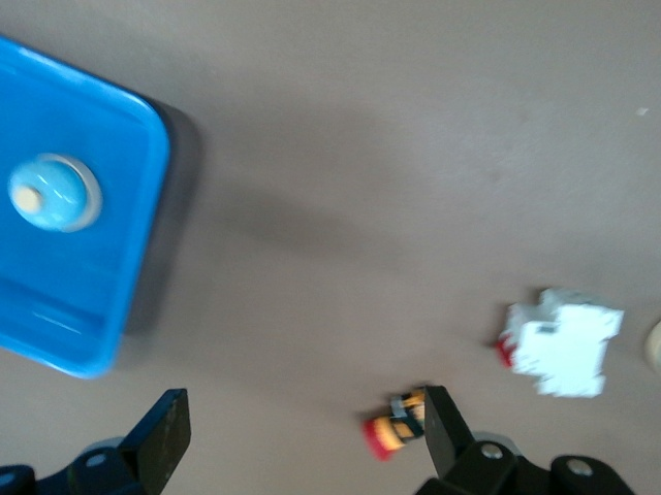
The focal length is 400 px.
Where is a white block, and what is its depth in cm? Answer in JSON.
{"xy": [563, 345], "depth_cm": 30.3}
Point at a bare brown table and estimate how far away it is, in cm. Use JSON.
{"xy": [413, 135], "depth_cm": 30.5}
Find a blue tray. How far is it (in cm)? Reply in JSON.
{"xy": [129, 253], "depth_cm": 32.4}
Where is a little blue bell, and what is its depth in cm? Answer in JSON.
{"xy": [52, 192], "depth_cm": 31.2}
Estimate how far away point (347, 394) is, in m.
0.377
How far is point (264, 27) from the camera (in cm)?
29.5
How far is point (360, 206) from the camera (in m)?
0.325
